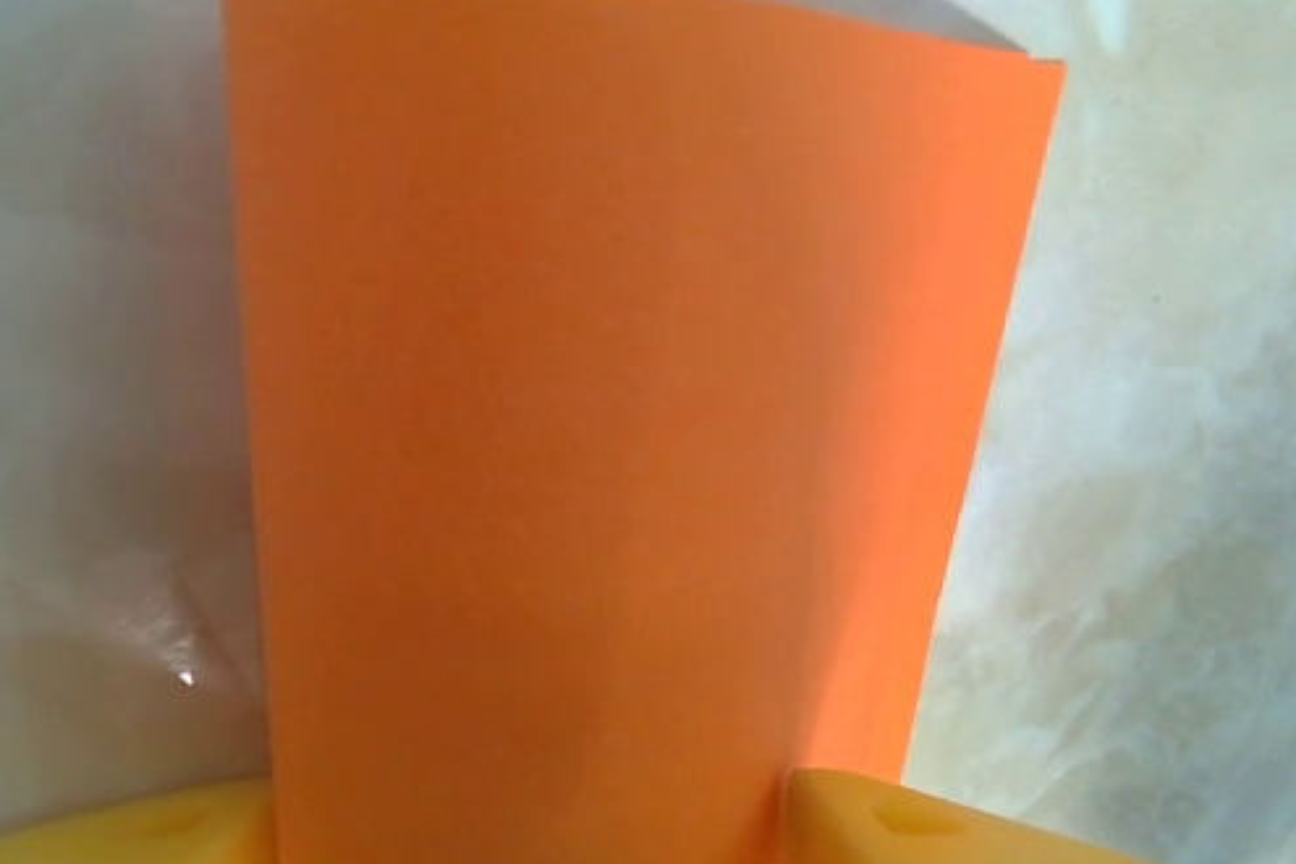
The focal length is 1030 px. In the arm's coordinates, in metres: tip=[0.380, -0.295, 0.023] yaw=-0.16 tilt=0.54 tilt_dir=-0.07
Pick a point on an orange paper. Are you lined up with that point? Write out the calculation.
Orange paper: at (629, 273)
Where the gripper would land: (536, 814)
Error right in the image ~ 0.007 m
Error up in the image ~ 0.049 m
Image right, in the arm's axes = (cos(yaw), sin(yaw)) = (cos(-0.16), sin(-0.16)) = (0.987, -0.159)
Image up, in the arm's axes = (-sin(yaw), cos(yaw)) = (0.159, 0.987)
Move = error right * image right + error up * image up = 0.007 * (0.987, -0.159) + 0.049 * (0.159, 0.987) = (0.015, 0.047) m
Target = tip + move = (0.380, -0.295) + (0.015, 0.047) = (0.395, -0.248) m
Distance to move = sqrt(0.015**2 + 0.047**2) = 0.049 m
Lined up (within 0.02 m)? 0.049 >= 0.02, so no
